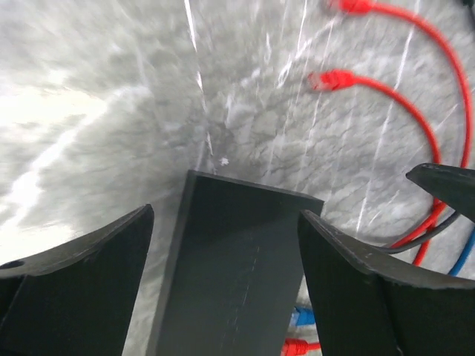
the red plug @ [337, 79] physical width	1.5 cm
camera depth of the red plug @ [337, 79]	22.8 cm
